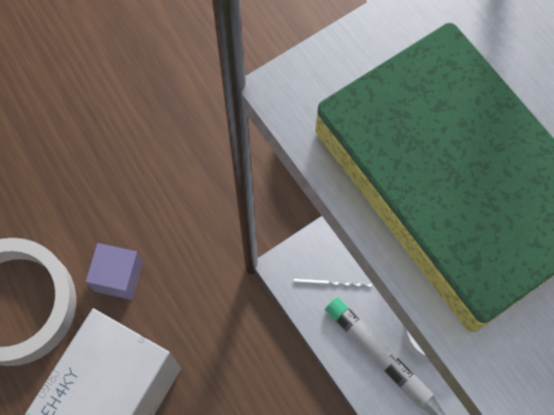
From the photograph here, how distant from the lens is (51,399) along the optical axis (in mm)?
567

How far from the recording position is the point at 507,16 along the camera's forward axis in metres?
0.388

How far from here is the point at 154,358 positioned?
1.893 ft

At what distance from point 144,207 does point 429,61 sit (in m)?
0.392

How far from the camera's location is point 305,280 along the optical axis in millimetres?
655

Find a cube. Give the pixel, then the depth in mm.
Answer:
(114, 271), 645 mm

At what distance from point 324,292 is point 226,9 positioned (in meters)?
0.377

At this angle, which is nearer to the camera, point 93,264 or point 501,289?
point 501,289

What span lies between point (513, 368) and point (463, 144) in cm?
9.2

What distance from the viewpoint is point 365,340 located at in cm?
62.8

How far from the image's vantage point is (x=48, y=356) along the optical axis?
655 mm

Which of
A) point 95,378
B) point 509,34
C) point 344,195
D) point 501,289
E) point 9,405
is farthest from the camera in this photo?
point 9,405

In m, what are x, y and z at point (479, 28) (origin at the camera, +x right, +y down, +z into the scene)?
(0.093, -0.082, 0.385)

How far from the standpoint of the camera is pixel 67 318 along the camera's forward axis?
0.649 metres

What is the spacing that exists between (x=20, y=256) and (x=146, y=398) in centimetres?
17.4

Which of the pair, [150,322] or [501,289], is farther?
[150,322]

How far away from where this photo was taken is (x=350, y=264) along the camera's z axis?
2.174 feet

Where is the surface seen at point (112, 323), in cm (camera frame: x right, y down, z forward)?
(-11.5, 8.1, 58.5)
